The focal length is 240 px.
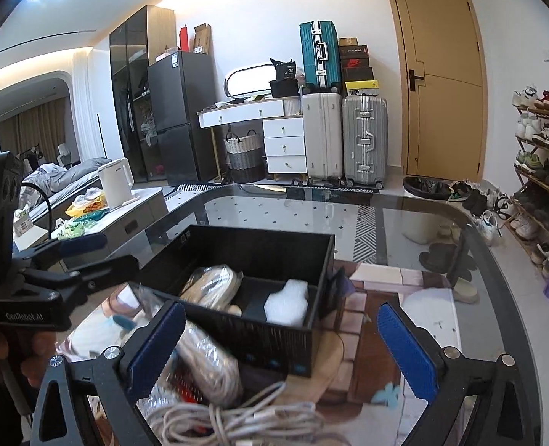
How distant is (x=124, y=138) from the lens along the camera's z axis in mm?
2483

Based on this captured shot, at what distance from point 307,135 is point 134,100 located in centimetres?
215.5

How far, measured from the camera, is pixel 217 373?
0.413ft

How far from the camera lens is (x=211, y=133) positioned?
2.257 meters

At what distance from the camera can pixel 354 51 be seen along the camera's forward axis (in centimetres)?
143.7

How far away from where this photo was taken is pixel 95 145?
8.586ft

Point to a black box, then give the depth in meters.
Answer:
[256,241], 0.259 meters

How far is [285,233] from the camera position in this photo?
243 mm

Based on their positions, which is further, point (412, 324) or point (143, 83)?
point (143, 83)

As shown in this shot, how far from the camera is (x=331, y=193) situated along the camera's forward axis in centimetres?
55.3

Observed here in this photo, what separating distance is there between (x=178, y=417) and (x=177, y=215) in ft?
1.585

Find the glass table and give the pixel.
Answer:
[423,222]

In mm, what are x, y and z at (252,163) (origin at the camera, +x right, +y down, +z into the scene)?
(-201, -545, 2091)

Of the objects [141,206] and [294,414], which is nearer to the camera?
[294,414]

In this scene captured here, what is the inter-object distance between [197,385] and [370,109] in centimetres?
179.4

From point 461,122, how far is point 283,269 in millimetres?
2403

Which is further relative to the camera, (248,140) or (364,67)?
(248,140)

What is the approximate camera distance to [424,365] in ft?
0.183

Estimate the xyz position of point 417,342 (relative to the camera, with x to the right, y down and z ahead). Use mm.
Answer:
(52, 43, 65)
